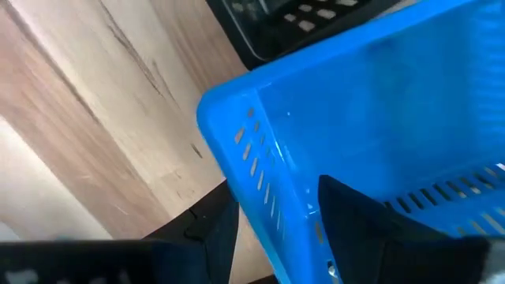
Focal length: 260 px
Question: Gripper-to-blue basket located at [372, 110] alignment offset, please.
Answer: Centering the claw on the blue basket located at [372, 110] means moving it 4.9cm to the right and 2.4cm up.

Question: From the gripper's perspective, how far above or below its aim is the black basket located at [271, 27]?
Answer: In the end effector frame, the vertical misalignment between the approach axis and the black basket located at [271, 27] is 6.4cm up.

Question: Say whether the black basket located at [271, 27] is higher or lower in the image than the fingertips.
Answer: The black basket located at [271, 27] is higher in the image.

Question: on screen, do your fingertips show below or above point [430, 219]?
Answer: In the photo, the fingertips are above point [430, 219].

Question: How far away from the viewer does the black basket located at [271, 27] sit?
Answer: The distance from the camera to the black basket located at [271, 27] comes out to 11.5cm.

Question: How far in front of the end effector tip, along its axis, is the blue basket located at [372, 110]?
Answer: The along-axis distance from the fingertips to the blue basket located at [372, 110] works out to 3.6cm.

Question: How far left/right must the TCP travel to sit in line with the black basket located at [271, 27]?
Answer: The off-center distance of the black basket located at [271, 27] from the gripper centerline is 0.5cm to the left.

